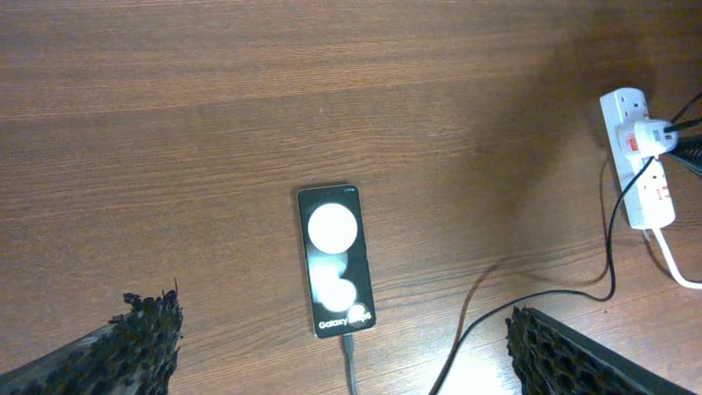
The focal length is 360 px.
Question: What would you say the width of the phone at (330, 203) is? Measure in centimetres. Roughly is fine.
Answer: 7 cm.

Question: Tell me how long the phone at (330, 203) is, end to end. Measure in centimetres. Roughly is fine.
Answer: 16 cm.

